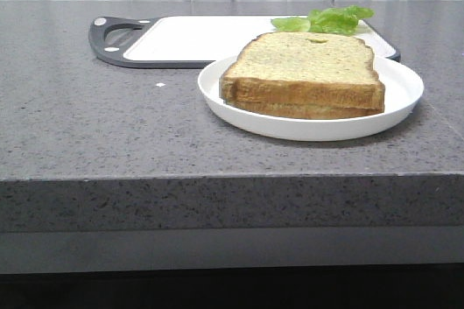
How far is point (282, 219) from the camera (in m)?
0.274
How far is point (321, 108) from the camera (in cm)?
30.7
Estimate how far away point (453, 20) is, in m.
0.895
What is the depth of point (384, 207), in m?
0.272
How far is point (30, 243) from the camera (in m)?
0.299
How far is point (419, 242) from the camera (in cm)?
31.1
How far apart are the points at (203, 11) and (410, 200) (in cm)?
67.2
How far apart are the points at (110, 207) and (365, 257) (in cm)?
18.1
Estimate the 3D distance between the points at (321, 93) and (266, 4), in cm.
60.1
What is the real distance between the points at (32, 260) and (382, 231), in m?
0.248
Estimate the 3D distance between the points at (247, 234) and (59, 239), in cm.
13.0
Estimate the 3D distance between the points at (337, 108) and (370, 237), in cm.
9.5
